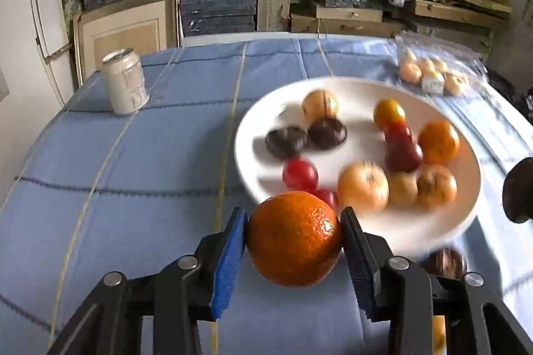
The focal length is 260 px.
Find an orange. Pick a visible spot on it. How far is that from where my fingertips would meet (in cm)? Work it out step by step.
Where the fingertips would meet: at (294, 215), depth ~ 13.1 cm
Orange: at (294, 238), depth ~ 10.2 cm
Forward = object depth - fingertip depth = 10.2 - 13.1 = -2.9 cm
Right of the fingertips ~ 0.0 cm
Down from the fingertips ~ 0.2 cm
Distance = sqrt(forward**2 + right**2 + down**2) = sqrt((-2.9)**2 + 0.0**2 + 0.2**2) = 2.9 cm
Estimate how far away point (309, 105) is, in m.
0.303
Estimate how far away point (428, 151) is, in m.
0.252
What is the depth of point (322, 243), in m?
0.103
